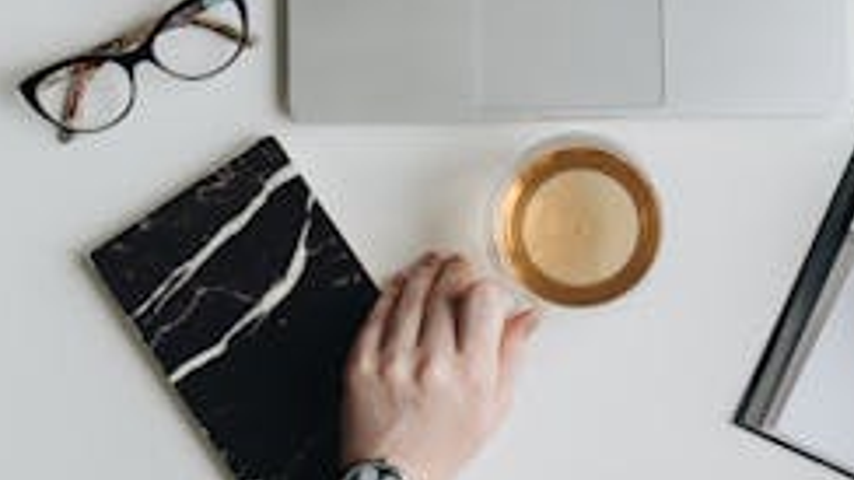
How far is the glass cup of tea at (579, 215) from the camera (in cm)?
83.3
